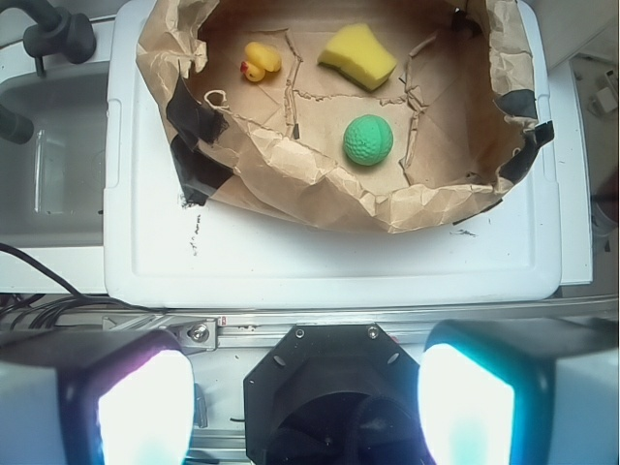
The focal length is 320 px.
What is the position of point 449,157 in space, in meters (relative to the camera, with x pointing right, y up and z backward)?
(0.143, 0.073, -0.288)

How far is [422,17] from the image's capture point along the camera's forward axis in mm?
295

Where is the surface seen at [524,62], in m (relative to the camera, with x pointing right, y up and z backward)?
(0.144, 0.110, -0.185)

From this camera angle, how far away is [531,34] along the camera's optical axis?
0.295 meters

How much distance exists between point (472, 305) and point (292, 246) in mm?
180

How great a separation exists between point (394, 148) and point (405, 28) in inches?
4.78

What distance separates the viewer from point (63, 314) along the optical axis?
309mm

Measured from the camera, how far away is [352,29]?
27.8 centimetres

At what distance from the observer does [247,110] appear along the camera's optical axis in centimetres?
29.4

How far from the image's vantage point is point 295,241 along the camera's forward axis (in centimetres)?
29.6

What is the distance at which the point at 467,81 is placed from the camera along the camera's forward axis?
28.6 centimetres

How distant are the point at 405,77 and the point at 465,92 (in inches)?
2.27

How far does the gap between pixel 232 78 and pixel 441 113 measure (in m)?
0.198

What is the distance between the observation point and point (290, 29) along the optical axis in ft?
0.975
